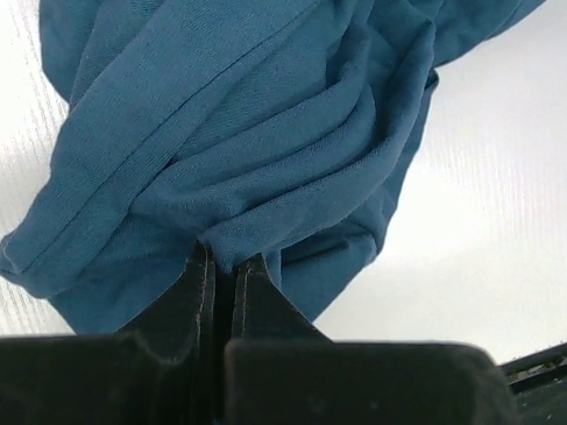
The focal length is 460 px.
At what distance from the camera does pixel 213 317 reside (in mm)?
87

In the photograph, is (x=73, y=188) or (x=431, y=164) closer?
(x=73, y=188)

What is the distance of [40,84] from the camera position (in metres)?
0.180

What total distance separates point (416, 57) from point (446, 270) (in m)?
0.127

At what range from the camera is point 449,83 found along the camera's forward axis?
240 mm

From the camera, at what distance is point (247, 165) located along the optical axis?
0.443 feet

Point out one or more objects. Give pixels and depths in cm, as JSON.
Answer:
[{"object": "teal cloth", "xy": [229, 112], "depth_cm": 13.3}]

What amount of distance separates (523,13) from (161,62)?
18.1 cm

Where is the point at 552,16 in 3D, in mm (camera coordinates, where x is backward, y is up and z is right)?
(-252, 107, 147)

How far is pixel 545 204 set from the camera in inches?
10.88

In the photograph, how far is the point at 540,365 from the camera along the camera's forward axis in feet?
0.988

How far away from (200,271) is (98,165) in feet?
0.141

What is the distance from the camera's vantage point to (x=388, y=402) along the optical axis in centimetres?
3.2

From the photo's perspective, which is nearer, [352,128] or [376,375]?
[376,375]

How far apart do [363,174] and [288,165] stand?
0.028 metres

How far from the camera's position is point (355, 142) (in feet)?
0.501

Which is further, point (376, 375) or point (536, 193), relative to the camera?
point (536, 193)

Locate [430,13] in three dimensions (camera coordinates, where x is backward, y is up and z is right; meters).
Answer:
(-0.200, 0.087, 0.064)
